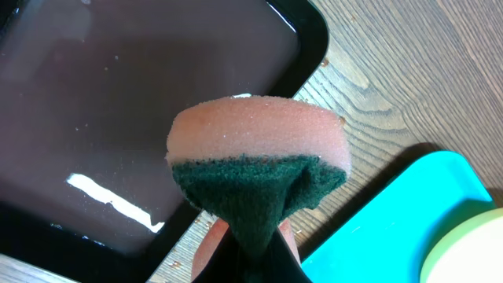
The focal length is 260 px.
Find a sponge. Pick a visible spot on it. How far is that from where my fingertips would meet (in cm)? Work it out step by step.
Where the fingertips would meet: pixel (249, 232), depth: about 9.5 cm
Sponge: pixel (259, 156), depth: about 6.7 cm
Ahead = object depth - fingertip depth = 6.7 - 9.5 = -2.8 cm
Right of the fingertips: about 0.3 cm
Down from the fingertips: about -3.0 cm
Straight-line distance = sqrt(ahead^2 + right^2 + down^2) = sqrt((-2.8)^2 + 0.3^2 + (-3.0)^2) = 4.1 cm
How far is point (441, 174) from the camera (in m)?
0.283
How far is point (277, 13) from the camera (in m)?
0.199
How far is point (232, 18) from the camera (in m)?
0.195
